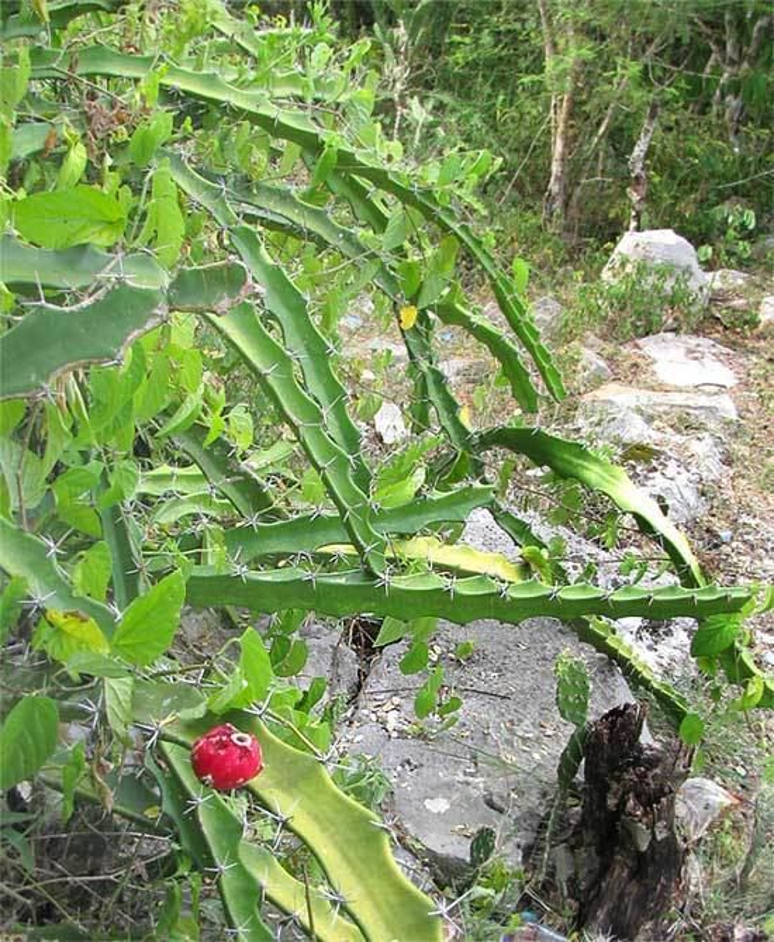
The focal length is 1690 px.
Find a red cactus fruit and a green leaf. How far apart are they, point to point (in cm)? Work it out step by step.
Red cactus fruit: pixel (225, 758), depth ≈ 120.8 cm
Green leaf: pixel (71, 217), depth ≈ 107.9 cm
Offset across the image ≈ 37.8 cm
Depth offset = 120.8 - 107.9 = 12.9 cm
Straight-line distance = √(offset across the image² + depth offset²) = √(37.8² + 12.9²) = 39.9 cm
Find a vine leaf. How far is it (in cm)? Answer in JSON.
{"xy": [151, 621], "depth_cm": 108.2}
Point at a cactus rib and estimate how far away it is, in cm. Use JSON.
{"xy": [453, 597], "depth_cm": 145.6}
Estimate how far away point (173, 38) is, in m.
1.696
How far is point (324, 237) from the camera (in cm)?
171.6
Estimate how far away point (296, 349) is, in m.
1.449
